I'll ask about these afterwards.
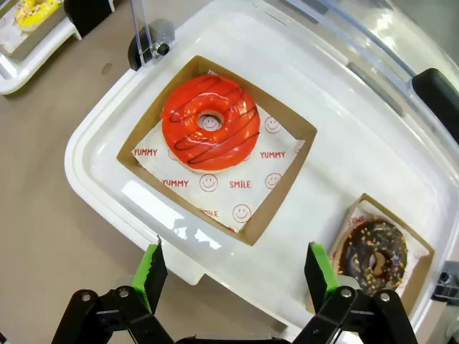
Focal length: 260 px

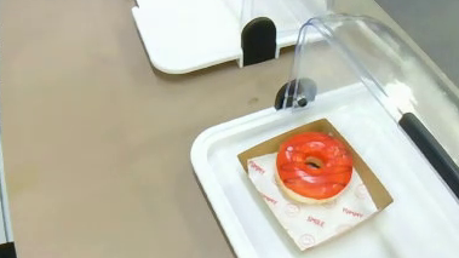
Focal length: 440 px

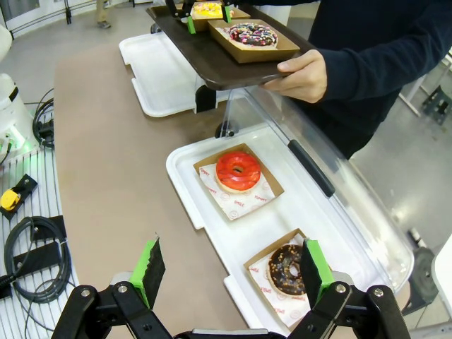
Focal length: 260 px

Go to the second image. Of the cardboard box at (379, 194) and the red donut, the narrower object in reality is the red donut.
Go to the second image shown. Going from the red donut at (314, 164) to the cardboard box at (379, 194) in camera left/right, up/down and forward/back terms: 3.0 inches right, 1.4 inches down and 0.3 inches back.
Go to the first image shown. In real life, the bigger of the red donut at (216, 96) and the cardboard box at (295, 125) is the cardboard box.
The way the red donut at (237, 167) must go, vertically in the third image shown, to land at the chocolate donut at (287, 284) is down.
